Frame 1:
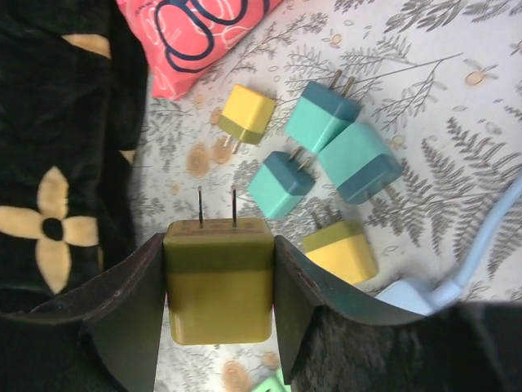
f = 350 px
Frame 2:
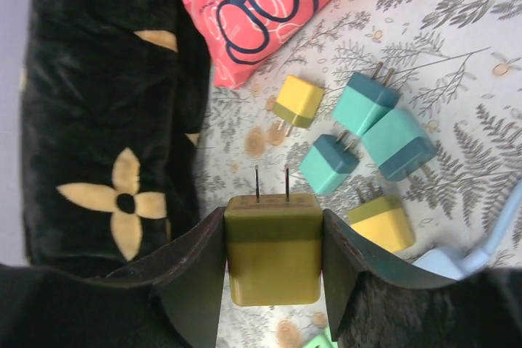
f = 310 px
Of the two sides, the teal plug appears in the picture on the right.
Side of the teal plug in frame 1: right.
